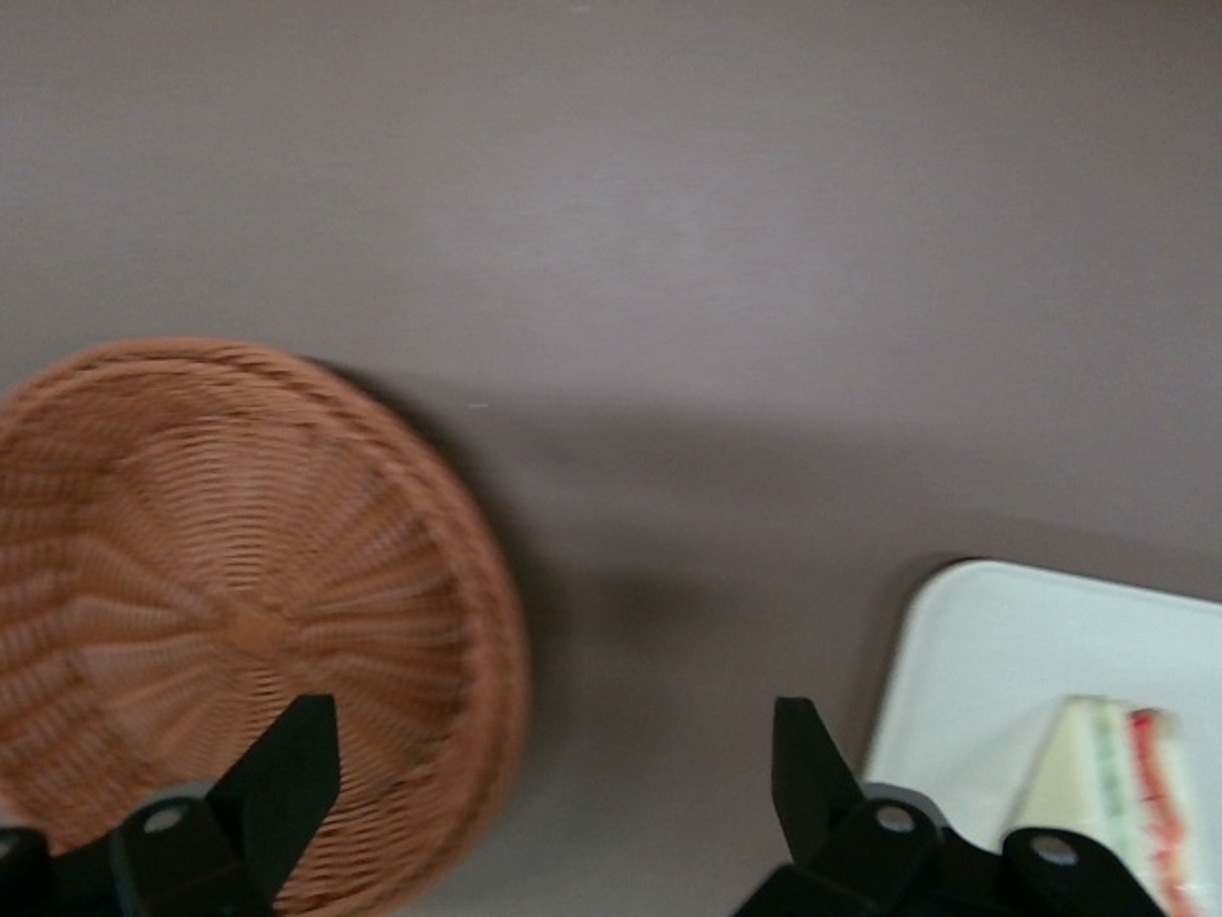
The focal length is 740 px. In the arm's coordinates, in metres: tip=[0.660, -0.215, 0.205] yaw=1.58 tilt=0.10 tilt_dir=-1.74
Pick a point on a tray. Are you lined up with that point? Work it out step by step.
Tray: at (993, 669)
Where the gripper would land: (628, 514)
Offset right in the picture ≈ 0.176 m
Offset up in the picture ≈ -0.076 m
Picture right, in the arm's axes = (cos(yaw), sin(yaw)) = (cos(1.58), sin(1.58)) = (-0.009, 1.000)
Picture up, in the arm's axes = (-sin(yaw), cos(yaw)) = (-1.000, -0.009)
Move = offset right · picture right + offset up · picture up = 0.176 · (-0.009, 1.000) + (-0.076) · (-1.000, -0.009) = (0.074, 0.177) m
Target = tip + move = (0.660, -0.215) + (0.074, 0.177) = (0.734, -0.038) m
Length of the move = √(0.074² + 0.177²) = 0.192 m
Lined up (within 0.02 m)? 0.192 ≥ 0.02, so no
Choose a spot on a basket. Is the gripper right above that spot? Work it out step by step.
Basket: at (230, 612)
Where the gripper would land: (628, 514)
Offset right in the picture ≈ -0.204 m
Offset up in the picture ≈ -0.051 m
Picture right, in the arm's axes = (cos(yaw), sin(yaw)) = (cos(1.58), sin(1.58)) = (-0.009, 1.000)
Picture up, in the arm's axes = (-sin(yaw), cos(yaw)) = (-1.000, -0.009)
Move = offset right · picture right + offset up · picture up = -0.204 · (-0.009, 1.000) + (-0.051) · (-1.000, -0.009) = (0.053, -0.204) m
Target = tip + move = (0.660, -0.215) + (0.053, -0.204) = (0.713, -0.419) m
Length of the move = √(0.053² + (-0.204)²) = 0.211 m
Lined up (within 0.02 m)? 0.211 ≥ 0.02, so no
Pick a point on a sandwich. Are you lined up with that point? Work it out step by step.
Sandwich: at (1125, 774)
Where the gripper would land: (628, 514)
Offset right in the picture ≈ 0.227 m
Offset up in the picture ≈ -0.114 m
Picture right, in the arm's axes = (cos(yaw), sin(yaw)) = (cos(1.58), sin(1.58)) = (-0.009, 1.000)
Picture up, in the arm's axes = (-sin(yaw), cos(yaw)) = (-1.000, -0.009)
Move = offset right · picture right + offset up · picture up = 0.227 · (-0.009, 1.000) + (-0.114) · (-1.000, -0.009) = (0.112, 0.228) m
Target = tip + move = (0.660, -0.215) + (0.112, 0.228) = (0.772, 0.013) m
Length of the move = √(0.112² + 0.228²) = 0.254 m
Lined up (within 0.02 m)? 0.254 ≥ 0.02, so no
